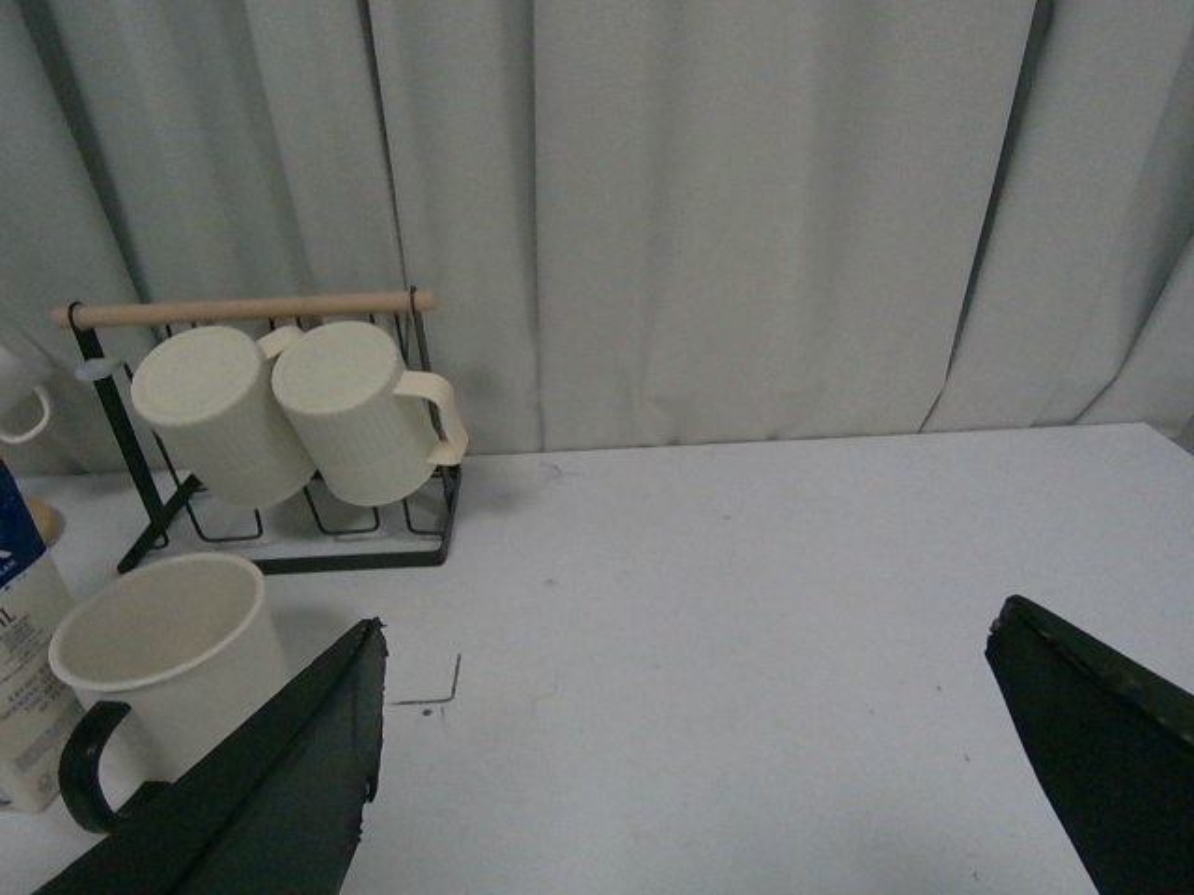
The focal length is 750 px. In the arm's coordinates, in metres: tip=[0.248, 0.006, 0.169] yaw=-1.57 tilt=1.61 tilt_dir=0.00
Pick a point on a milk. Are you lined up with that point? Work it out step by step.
Milk: at (23, 644)
Where the gripper would land, going straight down: below the image
Gap right in the image ≈ -0.278 m
Gap up in the image ≈ 0.182 m
Image right, in the arm's axes = (cos(yaw), sin(yaw)) = (cos(-1.57), sin(-1.57)) = (0.001, -1.000)
Image up, in the arm's axes = (-sin(yaw), cos(yaw)) = (1.000, 0.001)
Move = gap right * image right + gap up * image up = -0.278 * (0.001, -1.000) + 0.182 * (1.000, 0.001) = (0.182, 0.278) m
Goal = tip + move = (0.248, 0.006) + (0.182, 0.278) = (0.430, 0.284) m
Length of the move = sqrt(0.182^2 + 0.278^2) = 0.332 m
Lined up (within 0.02 m)? 0.332 >= 0.02, so no
